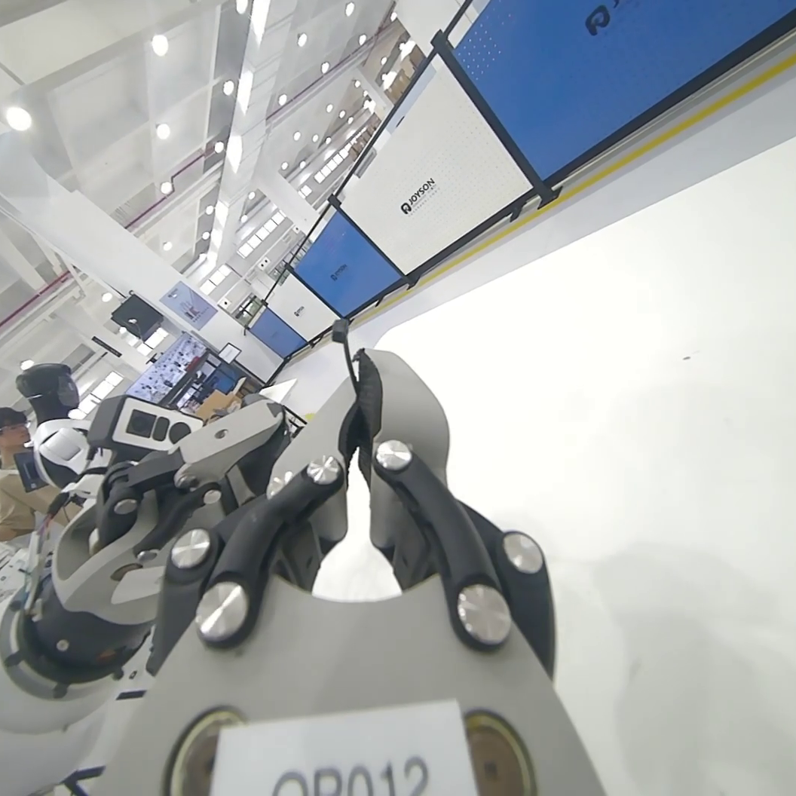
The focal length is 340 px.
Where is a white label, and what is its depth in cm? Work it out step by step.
Location: (411, 750)
Endpoints: (217, 748), (467, 748)
Size in pixels = 467 - 217 = 250 px
True size: about 3.3 cm
Depth = focal length * true size / size in pixels = 340 * 3.3 / 250 = 4.5 cm
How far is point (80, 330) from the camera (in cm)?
472.9
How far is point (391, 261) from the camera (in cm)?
302.0
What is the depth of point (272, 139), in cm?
546.3
